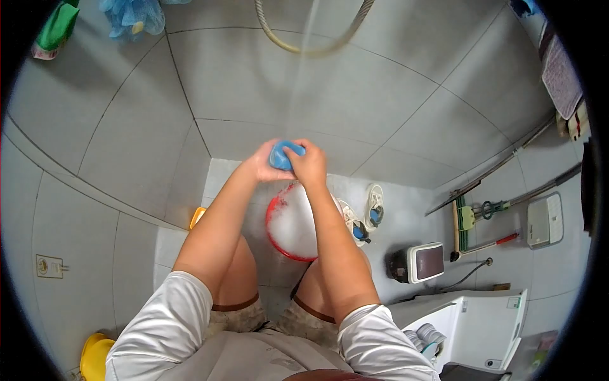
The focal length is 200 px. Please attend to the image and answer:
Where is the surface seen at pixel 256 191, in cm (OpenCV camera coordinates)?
(-21.3, 2.7, 101.8)

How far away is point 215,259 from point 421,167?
3.269 ft

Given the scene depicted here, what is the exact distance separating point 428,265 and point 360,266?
0.627 meters

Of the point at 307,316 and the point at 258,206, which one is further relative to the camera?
the point at 258,206

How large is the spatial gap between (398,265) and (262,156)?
85.7cm

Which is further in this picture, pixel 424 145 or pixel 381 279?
pixel 381 279

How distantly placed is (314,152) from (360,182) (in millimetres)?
690

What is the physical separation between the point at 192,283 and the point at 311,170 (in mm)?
341

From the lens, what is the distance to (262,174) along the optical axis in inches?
17.98

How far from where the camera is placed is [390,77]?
0.450 metres

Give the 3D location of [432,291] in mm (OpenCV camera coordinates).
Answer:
(842, 648, 871)

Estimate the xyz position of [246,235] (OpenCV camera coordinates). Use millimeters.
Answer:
(-250, 238, 919)

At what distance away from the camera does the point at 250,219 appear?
961 millimetres

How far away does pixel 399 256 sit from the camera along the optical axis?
0.872 metres

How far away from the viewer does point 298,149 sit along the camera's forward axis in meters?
0.482

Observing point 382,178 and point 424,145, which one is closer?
point 424,145

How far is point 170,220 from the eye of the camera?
58.6cm

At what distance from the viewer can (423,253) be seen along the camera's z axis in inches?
28.12

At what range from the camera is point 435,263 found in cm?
70.0

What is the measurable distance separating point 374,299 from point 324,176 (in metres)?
0.302

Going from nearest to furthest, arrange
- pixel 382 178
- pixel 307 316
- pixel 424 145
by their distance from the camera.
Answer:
1. pixel 307 316
2. pixel 424 145
3. pixel 382 178

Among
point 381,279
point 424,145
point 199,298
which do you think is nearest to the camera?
point 199,298

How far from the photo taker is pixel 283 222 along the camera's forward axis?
0.822 meters
